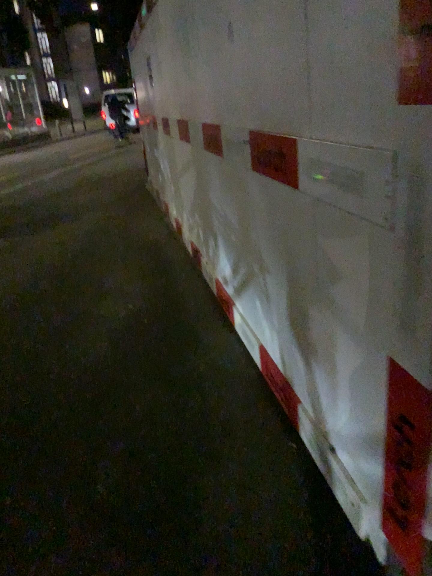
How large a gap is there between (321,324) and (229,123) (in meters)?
1.08

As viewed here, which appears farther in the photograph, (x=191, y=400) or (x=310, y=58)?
(x=191, y=400)

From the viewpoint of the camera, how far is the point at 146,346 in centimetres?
271

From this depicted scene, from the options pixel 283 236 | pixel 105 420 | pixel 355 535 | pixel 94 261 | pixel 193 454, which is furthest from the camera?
pixel 94 261

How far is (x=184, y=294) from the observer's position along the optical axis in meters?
3.37

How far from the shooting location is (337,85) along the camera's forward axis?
3.56 ft

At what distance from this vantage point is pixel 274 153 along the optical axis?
159 cm

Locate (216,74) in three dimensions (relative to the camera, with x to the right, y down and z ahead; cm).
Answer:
(0, -96, 222)

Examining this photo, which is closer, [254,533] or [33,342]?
[254,533]

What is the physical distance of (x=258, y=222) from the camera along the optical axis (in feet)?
6.54

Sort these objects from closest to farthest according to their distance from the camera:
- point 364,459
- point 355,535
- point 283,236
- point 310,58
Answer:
point 310,58 → point 364,459 → point 355,535 → point 283,236

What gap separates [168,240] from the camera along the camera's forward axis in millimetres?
4746

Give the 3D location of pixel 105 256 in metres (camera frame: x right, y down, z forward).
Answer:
(-1.02, -0.23, 4.48)

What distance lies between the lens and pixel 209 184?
288 cm

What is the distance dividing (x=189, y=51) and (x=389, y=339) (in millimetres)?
2320

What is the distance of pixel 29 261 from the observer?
15.1ft

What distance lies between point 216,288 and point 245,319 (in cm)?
66

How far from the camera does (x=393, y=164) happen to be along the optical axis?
2.92ft

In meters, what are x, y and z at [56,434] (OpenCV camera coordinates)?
(-0.68, 0.66, 2.08)

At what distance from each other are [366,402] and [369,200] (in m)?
0.53

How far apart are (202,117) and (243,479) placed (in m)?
1.91

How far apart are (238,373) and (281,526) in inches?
36.3

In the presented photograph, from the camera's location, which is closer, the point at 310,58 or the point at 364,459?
the point at 310,58
